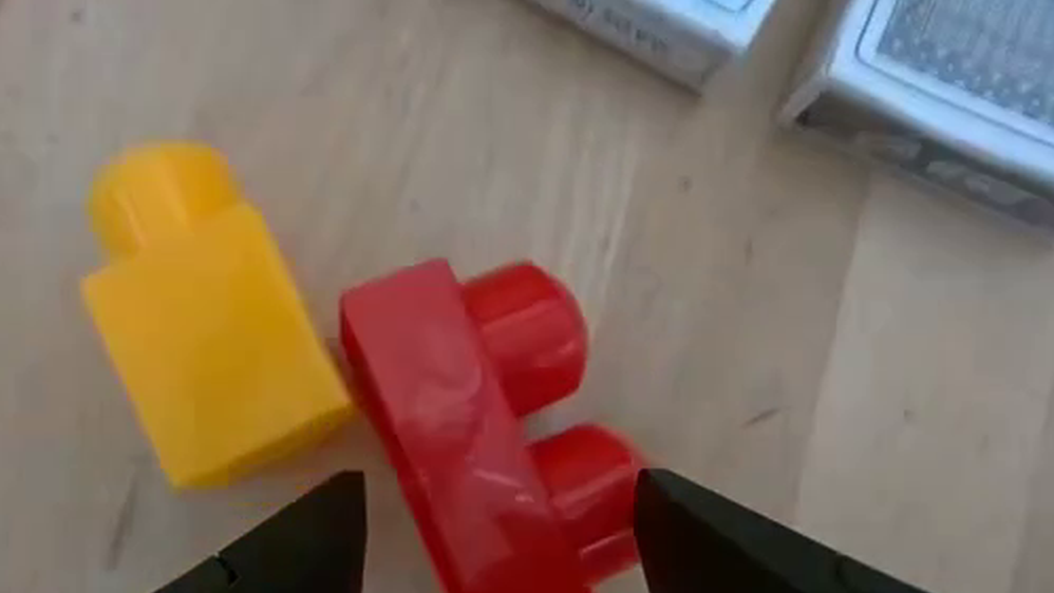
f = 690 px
If the arm must stay on the far side of the small red plastic brick at (482, 461) from the small yellow plastic brick at (205, 332), which side of the small red plastic brick at (482, 461) should it be on, left or right?
A. left
B. right
Answer: B. right
If the small yellow plastic brick at (205, 332) is struck on the side facing away from the small red plastic brick at (482, 461), which way does it get knocked from the camera's view, right or left?
A. right
B. left
Answer: A. right
If the photo is revealed on screen with a downward wipe, which of the small red plastic brick at (482, 461) or the small yellow plastic brick at (205, 332) shows up first?
A. the small red plastic brick
B. the small yellow plastic brick
Answer: B. the small yellow plastic brick
